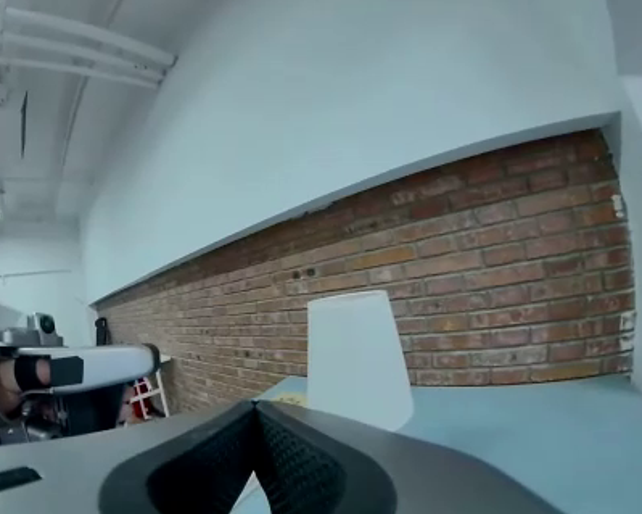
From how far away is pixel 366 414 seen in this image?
0.284 metres

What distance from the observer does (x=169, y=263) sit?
1.290 metres

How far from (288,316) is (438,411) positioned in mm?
672

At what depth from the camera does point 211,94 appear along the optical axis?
1095 mm

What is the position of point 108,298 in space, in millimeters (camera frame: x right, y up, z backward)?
(-2923, -517, -2529)

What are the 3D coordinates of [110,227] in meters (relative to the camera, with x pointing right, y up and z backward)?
(-2.205, 0.386, -1.993)

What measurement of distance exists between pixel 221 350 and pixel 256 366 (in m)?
0.296

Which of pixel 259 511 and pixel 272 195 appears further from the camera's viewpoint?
pixel 272 195

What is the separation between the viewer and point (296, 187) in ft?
2.793

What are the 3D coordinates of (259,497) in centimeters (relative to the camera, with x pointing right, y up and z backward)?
(-9.7, -48.1, -34.1)

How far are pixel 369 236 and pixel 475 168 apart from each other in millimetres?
400

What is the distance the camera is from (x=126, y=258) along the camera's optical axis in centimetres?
169.8

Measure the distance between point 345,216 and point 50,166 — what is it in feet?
11.868

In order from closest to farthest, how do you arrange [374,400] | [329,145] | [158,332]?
[374,400] < [329,145] < [158,332]

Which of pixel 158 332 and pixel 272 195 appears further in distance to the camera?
pixel 158 332

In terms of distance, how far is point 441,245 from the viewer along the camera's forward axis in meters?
0.757

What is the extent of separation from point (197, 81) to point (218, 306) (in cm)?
134.9

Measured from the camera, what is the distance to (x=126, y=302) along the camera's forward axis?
2139 mm

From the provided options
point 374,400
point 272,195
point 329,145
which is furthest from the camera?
point 272,195

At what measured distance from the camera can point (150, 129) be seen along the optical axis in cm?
146.6

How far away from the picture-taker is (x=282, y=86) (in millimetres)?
879

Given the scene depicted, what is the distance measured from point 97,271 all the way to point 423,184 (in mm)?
3603
